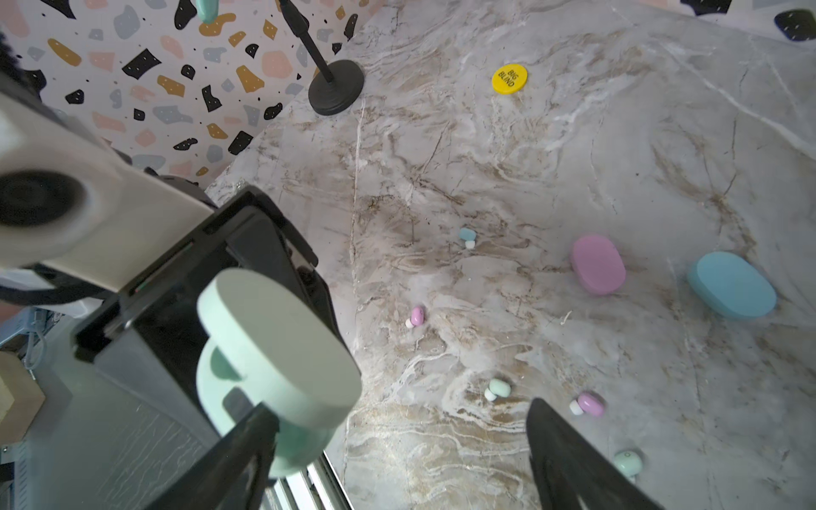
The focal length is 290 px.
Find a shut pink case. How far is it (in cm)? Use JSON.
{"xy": [598, 264], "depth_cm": 29.7}
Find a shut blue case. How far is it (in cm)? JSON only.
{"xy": [731, 285], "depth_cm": 25.8}
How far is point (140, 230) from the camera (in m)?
0.119
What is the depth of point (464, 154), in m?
0.419
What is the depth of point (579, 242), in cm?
31.0
